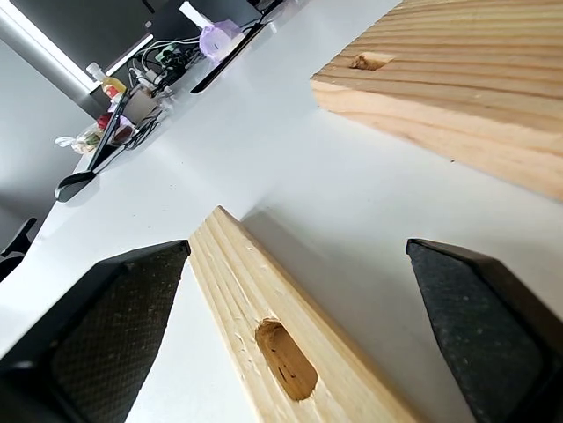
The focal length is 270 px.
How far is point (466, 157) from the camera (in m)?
0.126
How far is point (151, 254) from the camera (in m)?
0.077
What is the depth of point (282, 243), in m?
0.158
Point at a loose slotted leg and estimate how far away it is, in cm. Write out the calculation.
Pixel: (264, 326)
Endpoints: (244, 384), (321, 312)
Apparent span = sqrt((321 - 244)^2 + (384 - 312)^2) = 105 px
Actual span ≈ 3.8 cm
Distance from the camera = focal length * actual span / apparent span = 270 * 3.8 / 105 = 9.8 cm
